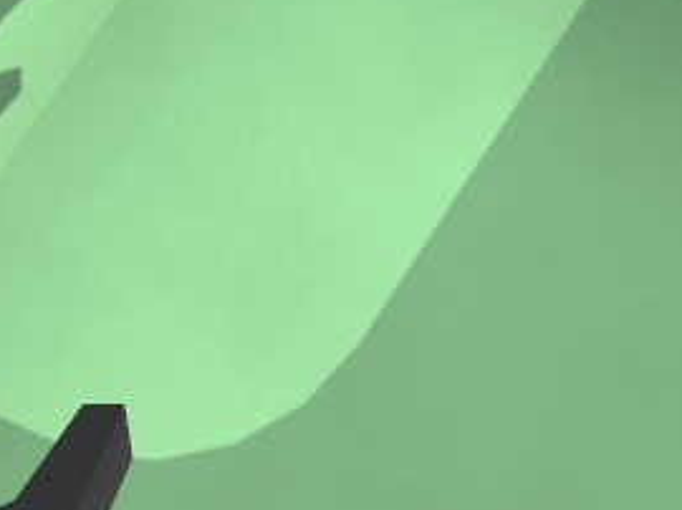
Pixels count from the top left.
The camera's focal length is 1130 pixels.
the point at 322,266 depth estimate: 20.0 cm
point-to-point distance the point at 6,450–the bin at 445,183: 8.8 cm
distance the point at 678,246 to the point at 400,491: 6.5 cm
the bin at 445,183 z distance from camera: 19.8 cm
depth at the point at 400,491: 20.1 cm
